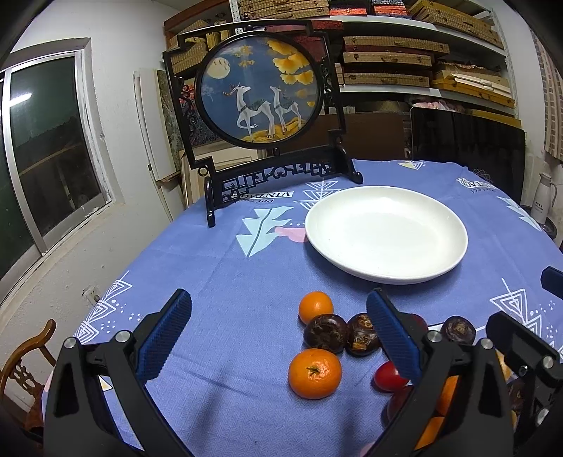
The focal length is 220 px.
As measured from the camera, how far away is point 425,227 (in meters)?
0.30

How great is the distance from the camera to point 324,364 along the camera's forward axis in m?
0.14

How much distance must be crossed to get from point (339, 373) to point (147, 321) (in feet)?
0.46

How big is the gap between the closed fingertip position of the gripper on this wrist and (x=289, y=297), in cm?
12.7

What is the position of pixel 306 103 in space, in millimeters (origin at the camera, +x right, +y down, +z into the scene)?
(68, -310, 457)

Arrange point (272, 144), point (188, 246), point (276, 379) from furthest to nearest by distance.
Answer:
1. point (272, 144)
2. point (188, 246)
3. point (276, 379)

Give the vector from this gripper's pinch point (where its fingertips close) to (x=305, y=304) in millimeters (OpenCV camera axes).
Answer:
(27, 37, 72)

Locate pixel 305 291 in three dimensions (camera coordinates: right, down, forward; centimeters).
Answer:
(3.3, 7.3, 25.3)

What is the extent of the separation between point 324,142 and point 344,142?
0.12m

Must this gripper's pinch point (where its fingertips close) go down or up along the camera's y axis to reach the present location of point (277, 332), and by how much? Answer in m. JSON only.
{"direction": "down", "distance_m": 0.071}

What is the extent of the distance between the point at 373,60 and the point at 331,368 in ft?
4.38

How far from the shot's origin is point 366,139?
1.08 meters

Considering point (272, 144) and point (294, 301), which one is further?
point (272, 144)

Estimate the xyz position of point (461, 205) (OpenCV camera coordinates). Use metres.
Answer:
(0.384, -0.055, 0.331)

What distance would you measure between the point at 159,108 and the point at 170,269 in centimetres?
142.3

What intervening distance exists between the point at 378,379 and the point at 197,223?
0.45 meters

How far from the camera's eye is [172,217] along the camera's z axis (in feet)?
4.75

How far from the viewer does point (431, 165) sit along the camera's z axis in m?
0.55

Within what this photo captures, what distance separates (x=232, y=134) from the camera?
44.8 centimetres

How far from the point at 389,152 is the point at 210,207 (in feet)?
3.53

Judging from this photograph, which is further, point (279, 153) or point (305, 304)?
point (279, 153)

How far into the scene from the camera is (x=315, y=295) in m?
0.21

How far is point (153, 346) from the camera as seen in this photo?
6.5cm

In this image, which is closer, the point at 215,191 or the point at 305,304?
the point at 305,304

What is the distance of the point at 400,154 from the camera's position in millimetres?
1054

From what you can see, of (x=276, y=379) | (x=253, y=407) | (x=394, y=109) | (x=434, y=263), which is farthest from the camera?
(x=394, y=109)

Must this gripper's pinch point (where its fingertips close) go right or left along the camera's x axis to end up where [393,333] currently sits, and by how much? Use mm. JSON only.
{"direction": "right", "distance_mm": 50}
